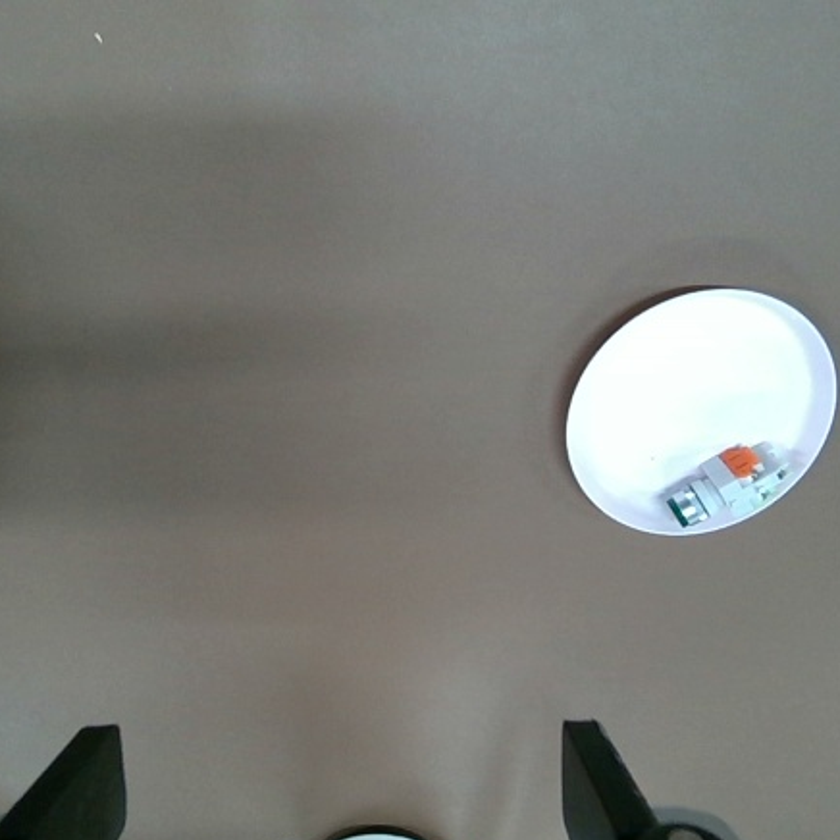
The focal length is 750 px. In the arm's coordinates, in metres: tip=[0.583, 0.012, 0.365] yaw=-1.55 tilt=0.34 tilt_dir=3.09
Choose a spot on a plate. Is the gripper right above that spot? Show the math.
Plate: pixel (715, 370)
Where the gripper would land: (382, 308)
Offset right in the picture ≈ 0.229 m
Offset up in the picture ≈ -0.045 m
Picture right, in the arm's axes = (cos(yaw), sin(yaw)) = (cos(-1.55), sin(-1.55)) = (0.021, -1.000)
Picture up, in the arm's axes = (-sin(yaw), cos(yaw)) = (1.000, 0.021)
Move = offset right × picture right + offset up × picture up = 0.229 × (0.021, -1.000) + (-0.045) × (1.000, 0.021) = (-0.040, -0.230) m
New position = tip + move = (0.583, 0.012) + (-0.040, -0.230) = (0.543, -0.218) m
Length of the move = √((-0.040)² + (-0.230)²) = 0.233 m
Lined up (within 0.02 m)? 0.233 ≥ 0.02, so no
